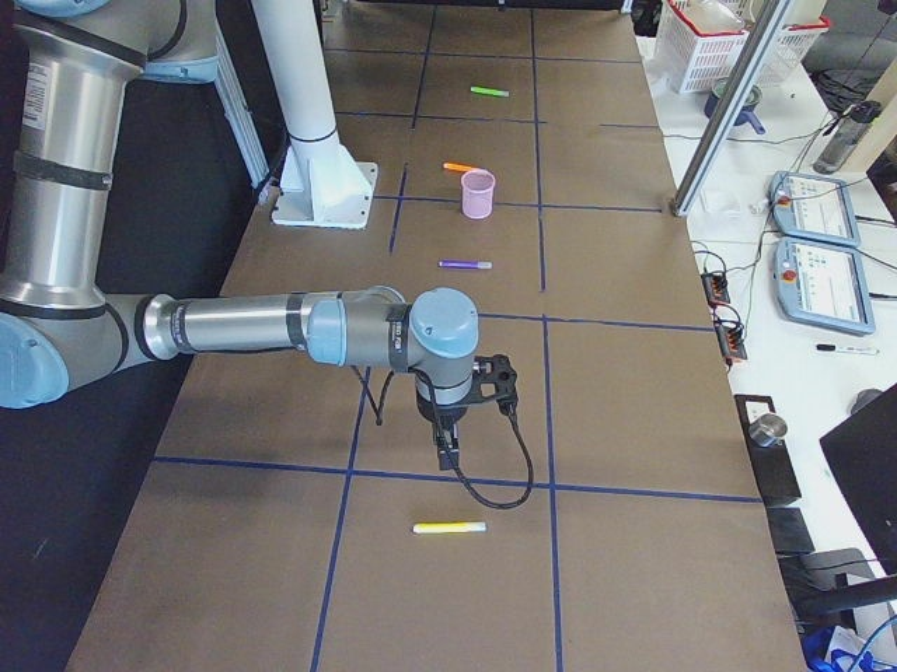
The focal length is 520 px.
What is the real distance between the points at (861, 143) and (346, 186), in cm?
161.7
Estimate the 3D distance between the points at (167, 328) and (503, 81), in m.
1.543
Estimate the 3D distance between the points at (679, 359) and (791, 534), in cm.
40.2
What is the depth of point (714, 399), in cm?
111.6
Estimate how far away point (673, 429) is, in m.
1.076
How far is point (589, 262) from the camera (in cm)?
134.8
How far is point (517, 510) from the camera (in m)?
0.981
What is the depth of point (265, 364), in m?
1.165
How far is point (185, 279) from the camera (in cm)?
128.6
